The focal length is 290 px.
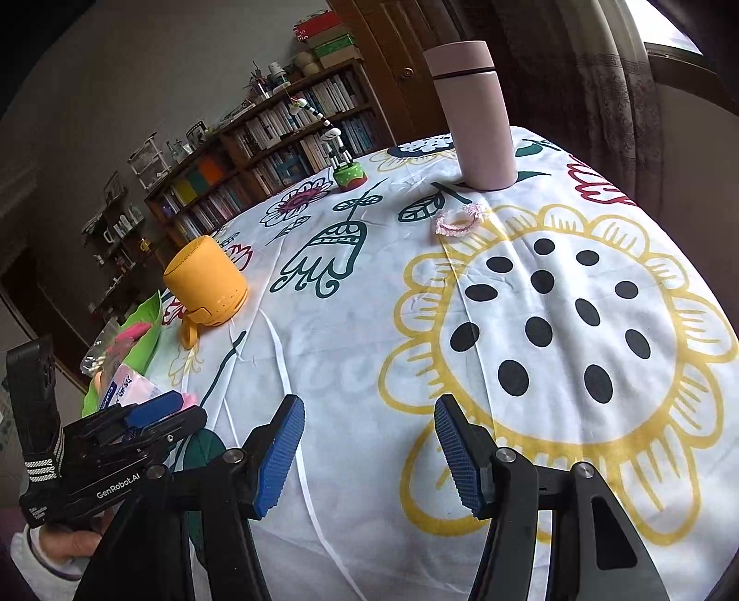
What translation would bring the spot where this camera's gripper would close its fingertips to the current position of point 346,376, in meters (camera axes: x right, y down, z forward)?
(-0.017, -0.006, 0.041)

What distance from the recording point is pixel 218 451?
16.7 centimetres

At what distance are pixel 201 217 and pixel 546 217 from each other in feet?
6.536

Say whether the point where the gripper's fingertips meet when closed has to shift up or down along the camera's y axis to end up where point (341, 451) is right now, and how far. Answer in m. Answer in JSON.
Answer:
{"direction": "down", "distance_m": 0.030}

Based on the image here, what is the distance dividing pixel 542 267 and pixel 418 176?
23.3 centimetres

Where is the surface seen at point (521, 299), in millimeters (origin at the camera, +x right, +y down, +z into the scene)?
(91, -16, 156)

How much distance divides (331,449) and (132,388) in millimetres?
209

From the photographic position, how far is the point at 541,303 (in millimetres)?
148

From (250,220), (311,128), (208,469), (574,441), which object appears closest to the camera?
(208,469)

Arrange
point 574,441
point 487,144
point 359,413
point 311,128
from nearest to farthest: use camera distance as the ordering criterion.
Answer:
point 574,441, point 359,413, point 487,144, point 311,128

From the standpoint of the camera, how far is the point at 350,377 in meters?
0.169

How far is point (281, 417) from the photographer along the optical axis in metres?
0.100

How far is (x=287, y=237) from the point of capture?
34.0 centimetres

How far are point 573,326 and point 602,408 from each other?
1.97 inches

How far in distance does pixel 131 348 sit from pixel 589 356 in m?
0.449

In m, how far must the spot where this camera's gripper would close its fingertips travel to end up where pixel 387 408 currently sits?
0.020

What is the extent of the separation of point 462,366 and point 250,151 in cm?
168.1

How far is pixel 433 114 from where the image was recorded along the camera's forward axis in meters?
1.228

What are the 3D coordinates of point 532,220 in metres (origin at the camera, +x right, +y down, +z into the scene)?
(0.132, -0.087, 0.196)

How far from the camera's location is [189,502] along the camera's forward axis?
5.8cm

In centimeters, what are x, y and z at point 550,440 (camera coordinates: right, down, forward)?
(8.0, 5.1, 10.2)

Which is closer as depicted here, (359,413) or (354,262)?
(359,413)

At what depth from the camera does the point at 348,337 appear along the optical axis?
0.627 feet

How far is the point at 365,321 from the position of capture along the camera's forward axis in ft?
0.640

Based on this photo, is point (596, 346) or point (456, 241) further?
point (456, 241)

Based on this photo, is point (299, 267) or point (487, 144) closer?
point (487, 144)

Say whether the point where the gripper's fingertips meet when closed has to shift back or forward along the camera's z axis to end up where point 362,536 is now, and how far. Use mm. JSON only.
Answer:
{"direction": "back", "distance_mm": 24}
